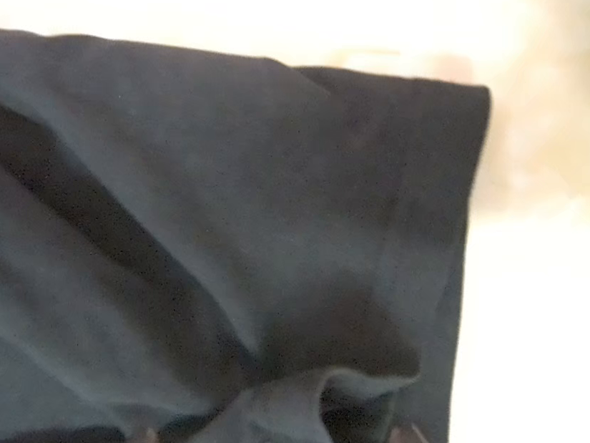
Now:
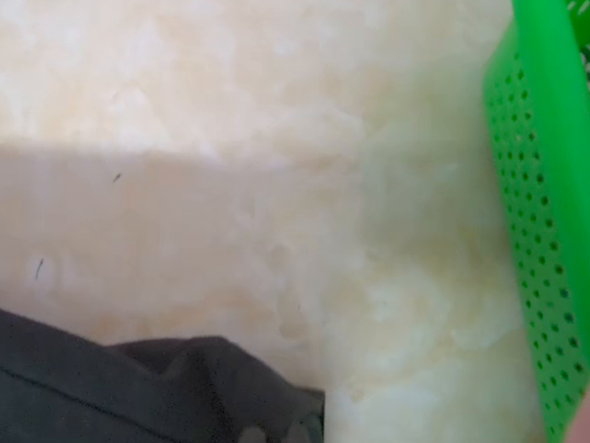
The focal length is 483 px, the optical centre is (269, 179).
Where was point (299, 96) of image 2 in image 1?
out of view
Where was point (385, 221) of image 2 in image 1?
out of view
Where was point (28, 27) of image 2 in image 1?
out of view
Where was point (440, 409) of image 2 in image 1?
out of view
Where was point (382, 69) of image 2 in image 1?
out of view
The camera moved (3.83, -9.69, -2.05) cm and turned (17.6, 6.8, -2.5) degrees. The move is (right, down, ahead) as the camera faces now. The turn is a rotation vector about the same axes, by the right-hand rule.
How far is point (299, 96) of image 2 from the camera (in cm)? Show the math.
Match in image 1: out of view, so can't triangulate
Depth ≈ 22.9 cm
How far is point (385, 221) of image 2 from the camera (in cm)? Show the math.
Match in image 1: out of view, so can't triangulate
Depth ≈ 21.8 cm
